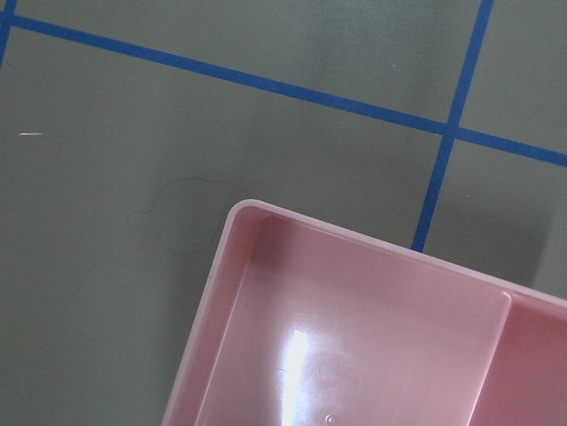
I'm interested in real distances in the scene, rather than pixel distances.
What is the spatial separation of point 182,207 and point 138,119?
0.284ft

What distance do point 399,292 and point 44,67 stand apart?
370mm

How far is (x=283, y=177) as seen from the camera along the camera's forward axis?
0.355 m

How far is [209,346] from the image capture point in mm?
321

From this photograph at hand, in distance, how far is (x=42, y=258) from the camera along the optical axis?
1.215ft

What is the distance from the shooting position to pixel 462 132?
0.345 metres

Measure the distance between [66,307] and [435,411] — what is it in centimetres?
33.7

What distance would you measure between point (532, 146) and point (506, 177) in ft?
0.108

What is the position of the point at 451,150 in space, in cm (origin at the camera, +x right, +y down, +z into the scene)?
(14.1, -5.2, 34.5)

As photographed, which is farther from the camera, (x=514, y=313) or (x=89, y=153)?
(x=89, y=153)

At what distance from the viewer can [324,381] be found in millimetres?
355

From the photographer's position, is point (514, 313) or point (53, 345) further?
point (53, 345)

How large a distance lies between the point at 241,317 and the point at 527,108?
0.983 ft

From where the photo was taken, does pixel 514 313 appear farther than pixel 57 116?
No

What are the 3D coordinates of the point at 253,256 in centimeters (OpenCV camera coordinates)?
(-2.7, 3.9, 35.6)

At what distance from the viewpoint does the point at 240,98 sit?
0.355m

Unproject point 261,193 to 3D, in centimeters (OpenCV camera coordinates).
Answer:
(-2.0, -1.5, 35.6)

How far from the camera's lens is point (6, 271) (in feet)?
1.222

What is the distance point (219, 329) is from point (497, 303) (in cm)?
23.5

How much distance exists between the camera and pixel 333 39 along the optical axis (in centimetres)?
34.9

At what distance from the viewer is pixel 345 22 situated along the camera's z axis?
13.69 inches
